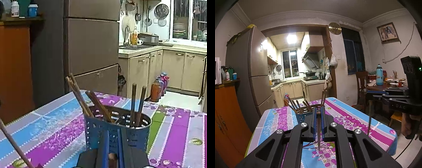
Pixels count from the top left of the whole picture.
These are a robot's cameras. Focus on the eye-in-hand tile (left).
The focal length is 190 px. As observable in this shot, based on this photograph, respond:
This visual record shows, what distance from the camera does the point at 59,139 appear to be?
54.2 centimetres

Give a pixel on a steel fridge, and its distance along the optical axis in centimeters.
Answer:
(74, 15), 104.4 centimeters

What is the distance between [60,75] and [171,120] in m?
0.73

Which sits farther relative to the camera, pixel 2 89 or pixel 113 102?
pixel 2 89

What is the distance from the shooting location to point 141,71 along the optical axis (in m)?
2.27

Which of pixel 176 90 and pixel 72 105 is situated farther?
pixel 176 90

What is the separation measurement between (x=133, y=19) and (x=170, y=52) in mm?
853

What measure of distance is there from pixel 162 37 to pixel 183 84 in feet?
3.27

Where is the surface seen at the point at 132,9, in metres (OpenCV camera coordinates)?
(0.492, -1.292, 3.075)

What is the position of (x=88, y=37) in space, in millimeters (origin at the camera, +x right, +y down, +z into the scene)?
(-95, -298, 1182)

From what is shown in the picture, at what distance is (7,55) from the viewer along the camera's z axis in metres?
0.99

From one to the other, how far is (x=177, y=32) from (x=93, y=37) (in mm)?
2751

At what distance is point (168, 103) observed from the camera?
274.2 cm

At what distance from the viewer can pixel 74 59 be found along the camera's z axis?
1.11 m

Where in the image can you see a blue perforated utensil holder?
[117, 126]

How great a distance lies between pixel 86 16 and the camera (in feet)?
3.67

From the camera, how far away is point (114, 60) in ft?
4.81

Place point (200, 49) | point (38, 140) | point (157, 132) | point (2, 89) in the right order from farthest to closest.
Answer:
point (200, 49) > point (2, 89) > point (157, 132) > point (38, 140)

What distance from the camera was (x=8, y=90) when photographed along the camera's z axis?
1033mm
